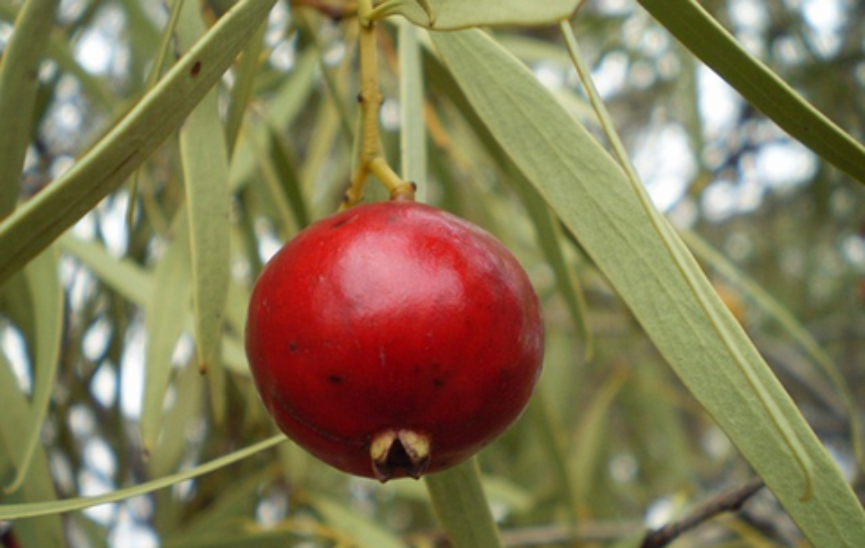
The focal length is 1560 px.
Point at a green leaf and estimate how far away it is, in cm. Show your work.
Location: (164, 328)
Endpoints: (146, 449), (184, 210)
Apparent span = √((184 − 146)² + (449 − 210)²) = 242 px
Physical span ≈ 3.0 cm
Distance = focal length × physical span / apparent span = 1560 × 3.0 / 242 = 19.3 cm
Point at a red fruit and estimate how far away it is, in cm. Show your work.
Location: (395, 339)
Endpoints: (247, 339), (539, 339)
Apparent span = 539 − 247 = 292 px
Physical span ≈ 2.6 cm
Distance = focal length × physical span / apparent span = 1560 × 2.6 / 292 = 13.9 cm
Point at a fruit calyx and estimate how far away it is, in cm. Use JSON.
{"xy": [399, 455], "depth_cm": 14.0}
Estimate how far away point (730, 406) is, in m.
0.140
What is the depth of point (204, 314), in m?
0.157
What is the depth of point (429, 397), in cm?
13.7
